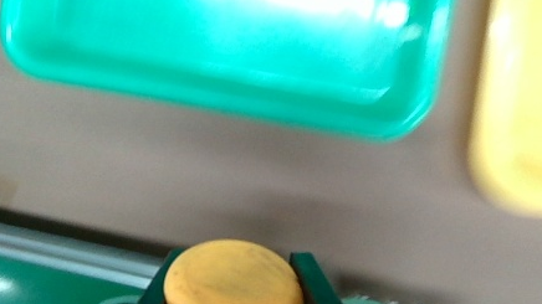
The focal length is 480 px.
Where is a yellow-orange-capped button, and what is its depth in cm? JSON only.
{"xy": [231, 290], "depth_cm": 12.6}
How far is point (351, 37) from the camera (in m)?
0.29
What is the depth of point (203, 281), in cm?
12.8
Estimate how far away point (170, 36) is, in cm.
29.5
